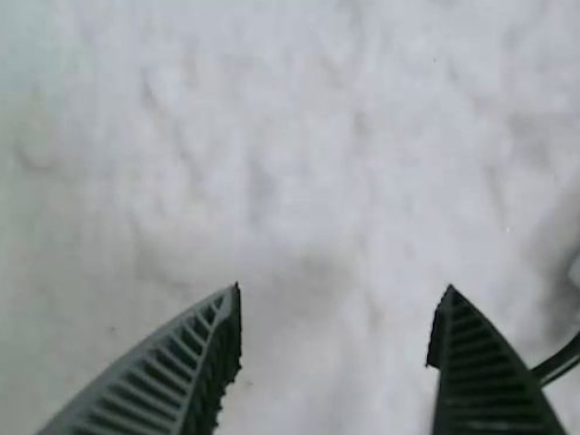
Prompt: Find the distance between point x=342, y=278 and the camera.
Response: 16.1 cm

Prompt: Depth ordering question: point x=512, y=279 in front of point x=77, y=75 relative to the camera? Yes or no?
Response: Yes

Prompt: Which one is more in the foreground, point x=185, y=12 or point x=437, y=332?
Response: Point x=437, y=332

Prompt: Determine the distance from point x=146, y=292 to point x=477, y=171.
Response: 10.9 cm

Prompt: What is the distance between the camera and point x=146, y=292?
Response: 17.0 cm

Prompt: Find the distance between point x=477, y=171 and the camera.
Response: 15.9 cm

